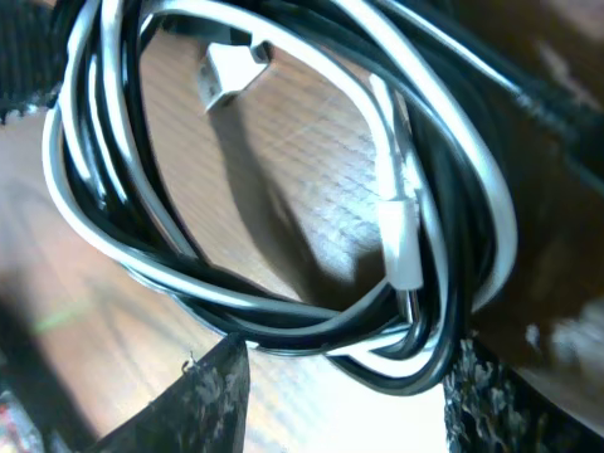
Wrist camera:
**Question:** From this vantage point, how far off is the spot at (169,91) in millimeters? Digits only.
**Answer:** 138

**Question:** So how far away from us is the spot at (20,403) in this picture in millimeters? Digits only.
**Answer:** 348

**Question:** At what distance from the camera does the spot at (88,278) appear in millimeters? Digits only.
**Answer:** 241

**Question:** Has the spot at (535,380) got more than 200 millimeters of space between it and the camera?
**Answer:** No

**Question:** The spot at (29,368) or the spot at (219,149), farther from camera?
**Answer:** spot at (29,368)

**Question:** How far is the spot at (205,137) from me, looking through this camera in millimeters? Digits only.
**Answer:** 133

